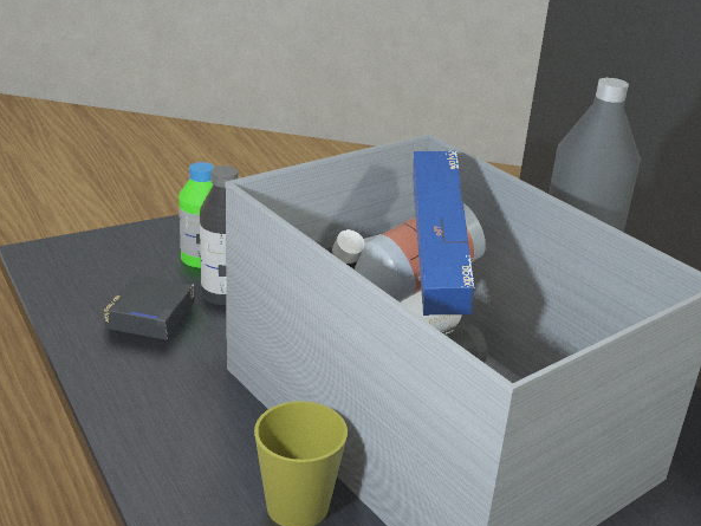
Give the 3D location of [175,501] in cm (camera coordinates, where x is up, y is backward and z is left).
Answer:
(-21.0, -81.0, 15.4)

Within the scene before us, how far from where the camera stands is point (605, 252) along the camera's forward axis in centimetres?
84.9

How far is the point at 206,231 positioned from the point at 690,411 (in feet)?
1.869

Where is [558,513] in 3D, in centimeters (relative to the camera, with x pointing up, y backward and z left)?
(-20.8, -74.9, -17.2)

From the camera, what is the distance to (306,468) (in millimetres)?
742

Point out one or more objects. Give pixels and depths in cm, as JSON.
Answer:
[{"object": "cup", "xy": [299, 480], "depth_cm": 75.0}, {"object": "box", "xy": [149, 306], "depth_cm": 103.0}, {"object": "cap", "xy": [348, 246], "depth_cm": 90.4}]

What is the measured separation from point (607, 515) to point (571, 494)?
0.091 m

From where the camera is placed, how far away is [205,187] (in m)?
1.119

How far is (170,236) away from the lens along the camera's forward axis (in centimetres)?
122.5

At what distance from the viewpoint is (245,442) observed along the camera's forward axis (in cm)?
88.2

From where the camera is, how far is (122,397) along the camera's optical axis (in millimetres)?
930

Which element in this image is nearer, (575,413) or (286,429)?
(575,413)

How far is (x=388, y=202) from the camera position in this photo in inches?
39.98

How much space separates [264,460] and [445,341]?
0.199 metres

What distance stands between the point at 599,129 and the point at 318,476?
17.90 inches

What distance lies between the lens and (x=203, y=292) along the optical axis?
1.095 meters

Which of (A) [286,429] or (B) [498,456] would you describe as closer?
(B) [498,456]
